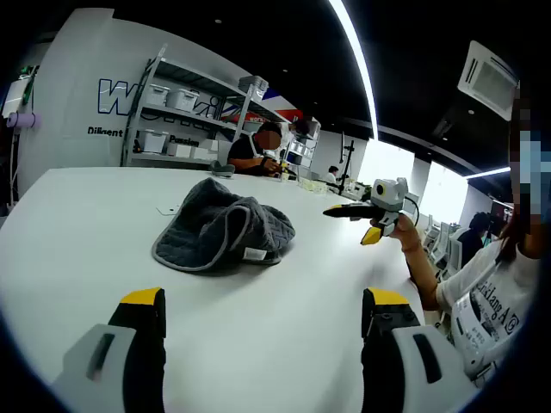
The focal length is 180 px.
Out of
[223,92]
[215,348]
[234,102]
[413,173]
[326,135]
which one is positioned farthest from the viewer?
[326,135]

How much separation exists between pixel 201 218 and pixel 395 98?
159.37 inches

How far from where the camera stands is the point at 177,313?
15.0 centimetres

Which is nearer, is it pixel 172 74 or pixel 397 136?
pixel 172 74

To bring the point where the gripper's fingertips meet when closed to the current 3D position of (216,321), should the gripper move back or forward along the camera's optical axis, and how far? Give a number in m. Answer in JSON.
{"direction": "forward", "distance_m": 0.035}

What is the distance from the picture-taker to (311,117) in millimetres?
4936

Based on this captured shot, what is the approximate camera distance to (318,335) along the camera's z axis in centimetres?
16.8

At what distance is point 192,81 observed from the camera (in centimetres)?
190.9

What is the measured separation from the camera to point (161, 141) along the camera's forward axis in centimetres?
180.5

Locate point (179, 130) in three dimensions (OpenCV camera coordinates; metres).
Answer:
(-1.384, -1.184, 2.337)

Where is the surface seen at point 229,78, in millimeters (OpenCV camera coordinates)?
(-739, -2336, 2612)

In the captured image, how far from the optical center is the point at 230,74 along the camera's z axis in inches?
101.39

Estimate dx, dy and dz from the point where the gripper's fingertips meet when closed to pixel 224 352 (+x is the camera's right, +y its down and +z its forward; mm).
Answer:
(-40, 84, 1)

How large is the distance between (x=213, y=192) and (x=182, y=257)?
11.2 centimetres

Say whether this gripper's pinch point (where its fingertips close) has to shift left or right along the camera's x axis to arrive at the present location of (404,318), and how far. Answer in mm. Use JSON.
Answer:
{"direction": "right", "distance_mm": 72}

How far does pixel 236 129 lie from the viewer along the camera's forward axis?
2.444 metres

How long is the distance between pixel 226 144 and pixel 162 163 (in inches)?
48.78

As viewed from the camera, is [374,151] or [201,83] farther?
[374,151]

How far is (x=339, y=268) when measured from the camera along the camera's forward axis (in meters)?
0.343

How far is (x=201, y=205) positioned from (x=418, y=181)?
640.6 centimetres

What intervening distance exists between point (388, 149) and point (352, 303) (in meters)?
6.333

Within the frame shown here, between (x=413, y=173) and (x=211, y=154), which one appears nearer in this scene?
(x=211, y=154)

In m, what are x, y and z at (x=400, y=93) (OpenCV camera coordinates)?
(2.411, -2.120, 2.180)

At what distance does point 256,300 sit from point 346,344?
12.8 cm

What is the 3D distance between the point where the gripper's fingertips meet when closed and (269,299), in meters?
0.115

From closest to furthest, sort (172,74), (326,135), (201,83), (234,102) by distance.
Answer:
(172,74) < (201,83) < (234,102) < (326,135)

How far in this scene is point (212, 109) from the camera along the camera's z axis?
8.753 feet
